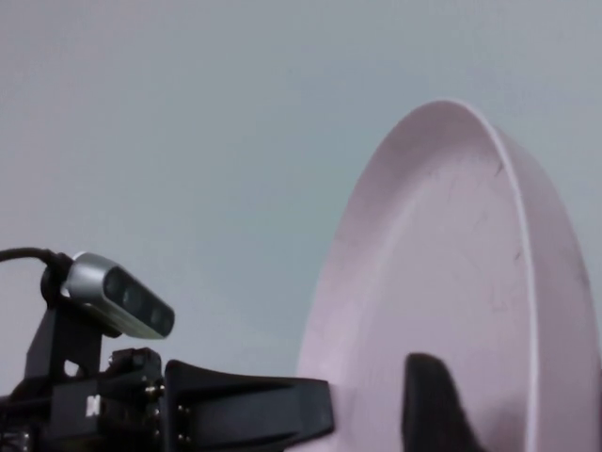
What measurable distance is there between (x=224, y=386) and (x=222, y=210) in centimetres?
41.5

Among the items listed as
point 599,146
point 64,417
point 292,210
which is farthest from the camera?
point 292,210

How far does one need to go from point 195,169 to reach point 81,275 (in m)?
0.354

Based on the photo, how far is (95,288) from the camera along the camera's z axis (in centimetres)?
28.5

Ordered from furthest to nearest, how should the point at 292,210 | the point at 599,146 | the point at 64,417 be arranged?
1. the point at 292,210
2. the point at 599,146
3. the point at 64,417

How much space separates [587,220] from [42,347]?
1.234 ft

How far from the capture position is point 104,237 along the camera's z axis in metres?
0.709

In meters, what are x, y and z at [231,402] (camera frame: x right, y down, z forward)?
(-0.027, 0.066, 0.231)

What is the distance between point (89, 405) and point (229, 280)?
0.434 meters

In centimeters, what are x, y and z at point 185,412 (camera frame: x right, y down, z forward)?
(-4.5, 6.8, 22.5)

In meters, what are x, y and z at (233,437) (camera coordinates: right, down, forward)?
(-0.026, 0.078, 0.226)

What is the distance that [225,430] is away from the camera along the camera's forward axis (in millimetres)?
227

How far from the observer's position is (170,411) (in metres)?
0.220

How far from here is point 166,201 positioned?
0.657 metres

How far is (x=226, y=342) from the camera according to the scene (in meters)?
0.680

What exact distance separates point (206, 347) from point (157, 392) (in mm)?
474

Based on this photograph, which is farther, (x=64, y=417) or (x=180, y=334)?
(x=180, y=334)

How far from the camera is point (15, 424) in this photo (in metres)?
0.221

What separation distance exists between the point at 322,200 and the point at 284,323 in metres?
0.153

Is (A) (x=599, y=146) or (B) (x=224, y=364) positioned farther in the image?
(B) (x=224, y=364)

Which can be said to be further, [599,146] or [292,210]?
[292,210]

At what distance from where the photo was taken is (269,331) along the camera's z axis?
65.0 cm

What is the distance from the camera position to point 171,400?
0.221m
